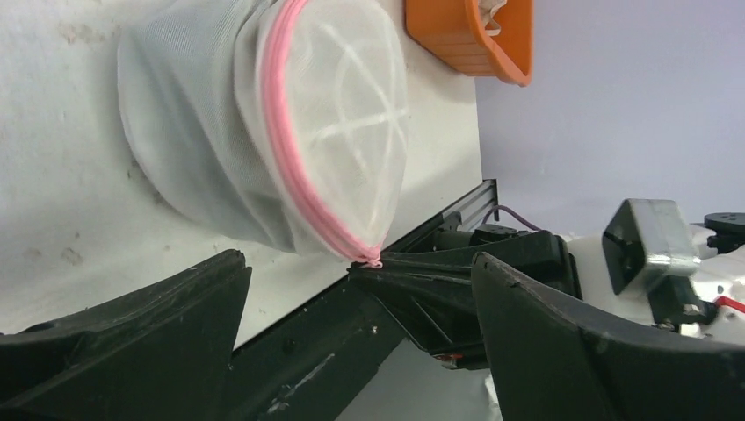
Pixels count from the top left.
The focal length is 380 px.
> Give the lateral move that would center the gripper on the seemingly laundry bag at column 264, row 105. Measure in centimeters. Positive means right.
-4.0
> Whether the pink zipper at column 324, row 223 is to the gripper's right. (Y/N)
N.
> How far forward must the end effector still travel before its fingertips draw even with the seemingly laundry bag at column 264, row 105 in centimeters?
5.5
